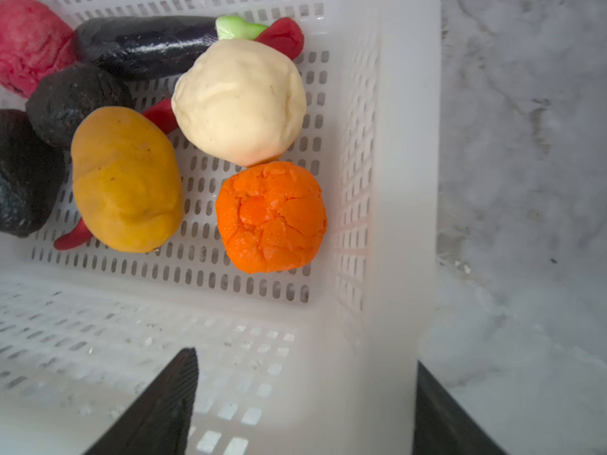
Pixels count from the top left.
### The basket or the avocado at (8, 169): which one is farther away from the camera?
Looks like the avocado.

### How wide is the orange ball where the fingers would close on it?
Approximately 5.8 cm.

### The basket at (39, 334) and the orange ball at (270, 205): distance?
15.5 cm

